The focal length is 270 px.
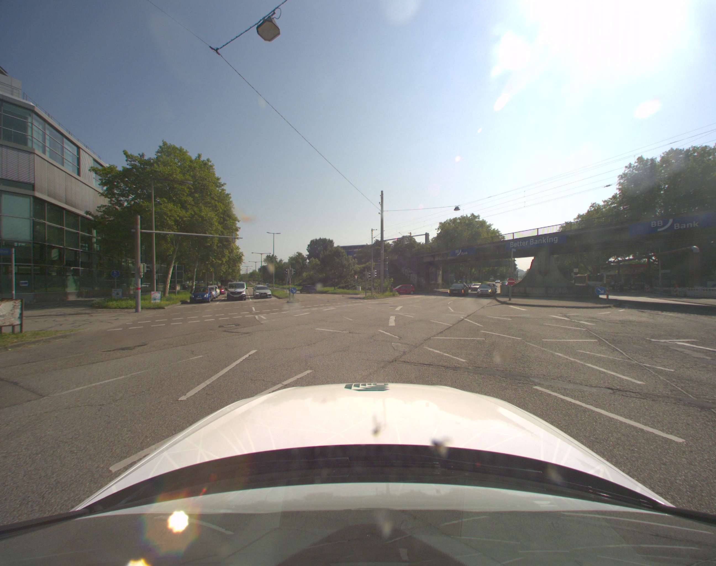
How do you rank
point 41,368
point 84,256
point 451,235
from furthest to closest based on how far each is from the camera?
point 451,235 > point 84,256 > point 41,368

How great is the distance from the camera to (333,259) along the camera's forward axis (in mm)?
51298

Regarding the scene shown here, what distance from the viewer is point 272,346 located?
728cm

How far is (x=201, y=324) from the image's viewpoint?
12.2m

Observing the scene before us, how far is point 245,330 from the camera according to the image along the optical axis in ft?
33.2

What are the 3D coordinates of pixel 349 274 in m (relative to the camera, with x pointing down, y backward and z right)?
(-1.38, -52.60, -2.60)

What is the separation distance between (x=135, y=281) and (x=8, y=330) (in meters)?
6.84

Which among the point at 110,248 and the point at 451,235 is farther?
the point at 451,235

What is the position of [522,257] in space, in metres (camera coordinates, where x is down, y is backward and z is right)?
(-3.52, -39.62, 23.57)

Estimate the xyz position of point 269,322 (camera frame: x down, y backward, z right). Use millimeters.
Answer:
(1848, -12343, -4327)

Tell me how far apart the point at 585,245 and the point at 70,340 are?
1487 inches

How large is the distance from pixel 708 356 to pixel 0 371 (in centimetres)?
1518

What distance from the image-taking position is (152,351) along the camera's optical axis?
705 centimetres

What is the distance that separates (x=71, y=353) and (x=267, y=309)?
36.8ft

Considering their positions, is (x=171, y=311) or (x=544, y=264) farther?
(x=544, y=264)

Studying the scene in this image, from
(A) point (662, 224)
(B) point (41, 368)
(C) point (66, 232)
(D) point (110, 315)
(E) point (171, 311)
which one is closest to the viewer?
(B) point (41, 368)

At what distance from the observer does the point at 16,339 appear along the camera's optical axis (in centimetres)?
854

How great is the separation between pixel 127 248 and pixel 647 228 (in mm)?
43080

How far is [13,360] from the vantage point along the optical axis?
6.76 m

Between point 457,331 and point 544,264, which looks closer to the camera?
point 457,331

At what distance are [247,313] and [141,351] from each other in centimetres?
975

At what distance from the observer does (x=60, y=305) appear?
2160 centimetres

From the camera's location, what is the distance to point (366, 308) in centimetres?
1818
